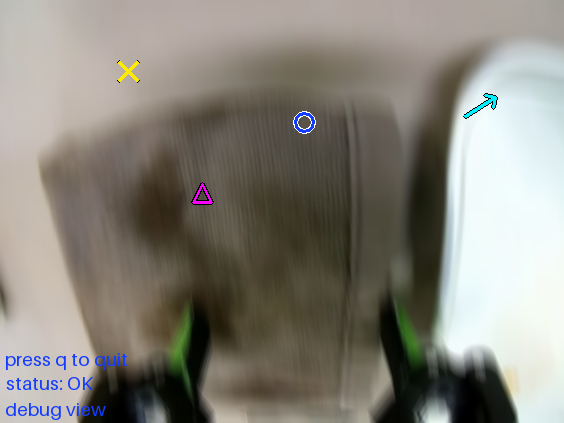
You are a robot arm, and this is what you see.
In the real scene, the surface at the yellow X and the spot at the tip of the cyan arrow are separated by 7 inches, point to point.
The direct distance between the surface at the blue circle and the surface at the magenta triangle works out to 2 inches.
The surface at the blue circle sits 5 inches from the camera.
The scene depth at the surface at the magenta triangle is 5 inches.
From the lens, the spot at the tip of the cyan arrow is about 5 inches away.
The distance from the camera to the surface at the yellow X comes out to 5 inches.
